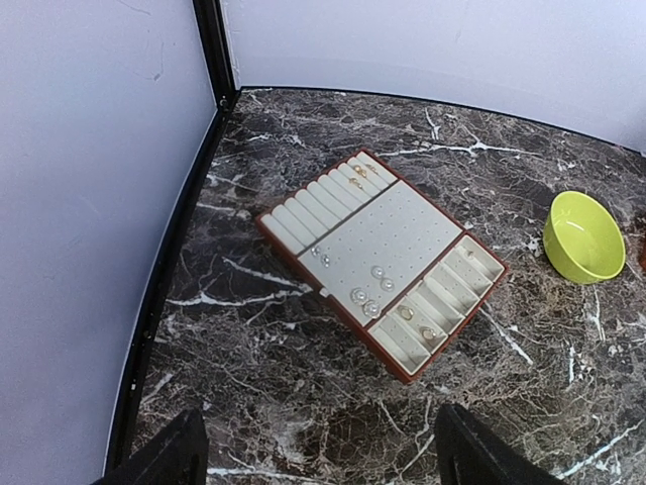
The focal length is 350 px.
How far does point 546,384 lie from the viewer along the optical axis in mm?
268

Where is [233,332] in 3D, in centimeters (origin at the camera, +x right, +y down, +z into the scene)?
(-7.4, 8.2, 30.6)

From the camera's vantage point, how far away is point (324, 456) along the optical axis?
24.9 cm

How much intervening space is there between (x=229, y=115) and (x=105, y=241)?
0.861 ft

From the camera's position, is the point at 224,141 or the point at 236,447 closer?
the point at 236,447

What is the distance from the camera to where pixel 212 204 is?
381 mm

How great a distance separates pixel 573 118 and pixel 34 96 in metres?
0.733

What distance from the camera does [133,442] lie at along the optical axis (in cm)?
24.8

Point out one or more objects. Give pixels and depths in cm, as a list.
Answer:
- tray (399, 227): 33.5 cm

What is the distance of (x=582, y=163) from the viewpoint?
424 mm

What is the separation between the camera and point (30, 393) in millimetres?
187

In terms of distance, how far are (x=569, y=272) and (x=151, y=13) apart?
1.749ft

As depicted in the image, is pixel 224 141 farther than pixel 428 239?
Yes

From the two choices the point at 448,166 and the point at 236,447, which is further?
the point at 448,166

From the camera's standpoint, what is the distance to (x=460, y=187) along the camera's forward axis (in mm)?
392

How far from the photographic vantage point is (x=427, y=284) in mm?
304

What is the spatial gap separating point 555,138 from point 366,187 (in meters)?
0.363

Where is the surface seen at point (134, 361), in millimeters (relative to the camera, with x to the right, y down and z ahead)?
(-195, 127, 327)
